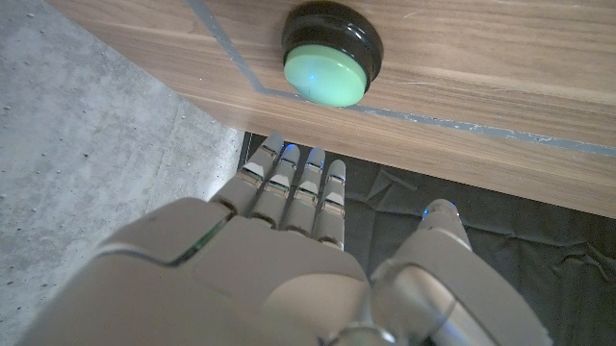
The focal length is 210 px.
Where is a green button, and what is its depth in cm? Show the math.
Location: (323, 73)
Endpoints: (284, 65), (365, 85)
Apparent span = √((365 − 284)² + (85 − 65)²) = 83 px
Actual span ≈ 6.4 cm
Distance from the camera = focal length × actual span / apparent span = 210 × 6.4 / 83 = 16.2 cm
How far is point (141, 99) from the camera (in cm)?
36.8
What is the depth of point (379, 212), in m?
0.504
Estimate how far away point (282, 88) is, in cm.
27.7
